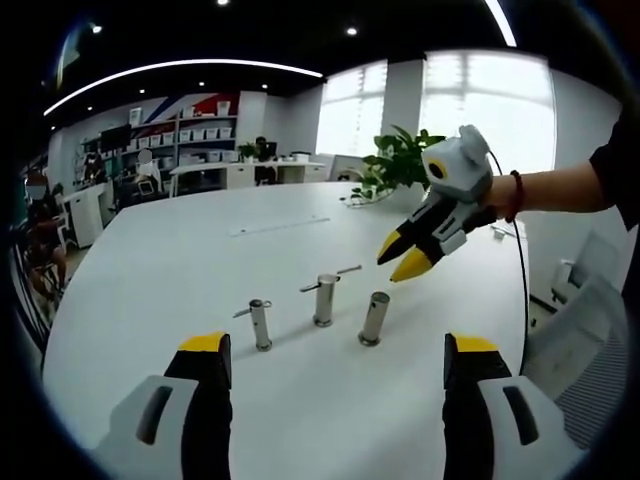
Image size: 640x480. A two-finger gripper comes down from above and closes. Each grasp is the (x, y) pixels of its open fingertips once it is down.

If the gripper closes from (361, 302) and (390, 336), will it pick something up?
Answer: Yes

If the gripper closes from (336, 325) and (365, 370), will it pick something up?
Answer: No

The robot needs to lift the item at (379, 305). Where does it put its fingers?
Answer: [[356, 313], [393, 323]]

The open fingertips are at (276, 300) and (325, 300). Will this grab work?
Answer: No

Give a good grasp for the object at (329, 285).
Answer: [[302, 304], [349, 298]]

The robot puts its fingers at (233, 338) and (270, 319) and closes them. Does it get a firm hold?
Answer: Yes

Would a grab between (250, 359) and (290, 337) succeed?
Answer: No

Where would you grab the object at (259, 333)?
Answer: [[246, 316], [271, 339]]

